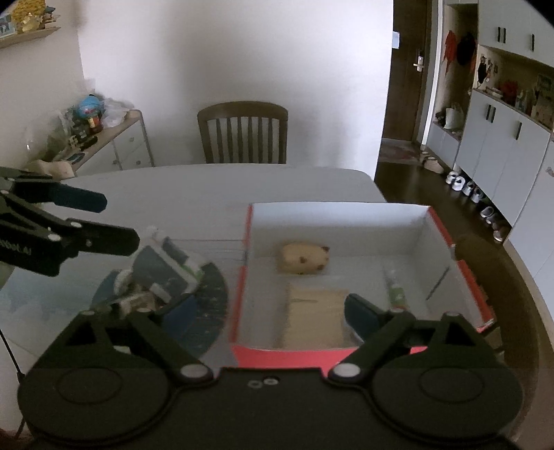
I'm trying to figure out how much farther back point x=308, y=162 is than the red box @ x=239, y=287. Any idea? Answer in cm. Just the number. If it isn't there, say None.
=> 110.4
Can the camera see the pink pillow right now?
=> No.
